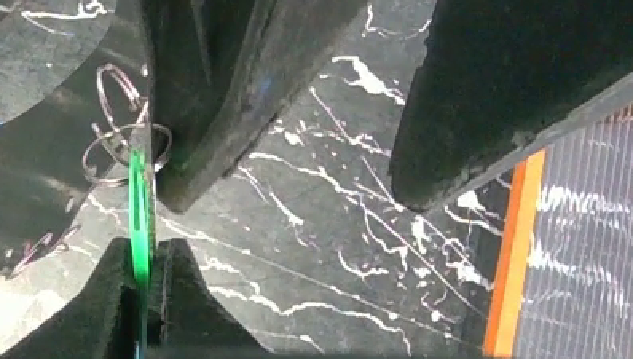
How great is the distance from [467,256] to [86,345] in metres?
0.413

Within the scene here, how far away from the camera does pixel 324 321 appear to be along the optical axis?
401 millimetres

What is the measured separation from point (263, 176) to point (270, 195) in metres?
0.011

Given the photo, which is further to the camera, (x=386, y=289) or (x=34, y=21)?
(x=386, y=289)

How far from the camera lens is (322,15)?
8.8 centimetres

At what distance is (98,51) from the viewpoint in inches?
12.72

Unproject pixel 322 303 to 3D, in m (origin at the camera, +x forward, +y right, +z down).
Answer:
(0.401, 0.002, 0.070)

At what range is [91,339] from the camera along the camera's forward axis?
83 millimetres

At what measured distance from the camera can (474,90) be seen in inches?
6.09

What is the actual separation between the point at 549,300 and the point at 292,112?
0.806 ft

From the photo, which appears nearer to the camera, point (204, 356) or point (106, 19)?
point (204, 356)

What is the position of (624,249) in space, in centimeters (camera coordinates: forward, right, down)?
(57.4, 22.8, 5.3)

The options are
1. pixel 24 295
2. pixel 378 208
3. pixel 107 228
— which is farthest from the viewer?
pixel 378 208

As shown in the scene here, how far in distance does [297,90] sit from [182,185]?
3.2cm

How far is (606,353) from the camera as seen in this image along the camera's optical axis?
21.90 inches

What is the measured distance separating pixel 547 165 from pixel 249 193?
0.248 metres

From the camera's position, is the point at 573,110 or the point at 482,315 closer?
the point at 573,110

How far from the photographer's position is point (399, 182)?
0.584 feet

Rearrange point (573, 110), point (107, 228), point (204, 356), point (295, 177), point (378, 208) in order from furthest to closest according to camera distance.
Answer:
1. point (378, 208)
2. point (295, 177)
3. point (107, 228)
4. point (573, 110)
5. point (204, 356)

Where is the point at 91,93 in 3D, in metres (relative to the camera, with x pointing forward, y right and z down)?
(0.322, -0.109, -0.042)

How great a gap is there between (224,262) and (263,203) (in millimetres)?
40

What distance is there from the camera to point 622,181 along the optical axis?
577 millimetres

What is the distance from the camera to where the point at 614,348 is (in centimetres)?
56.3
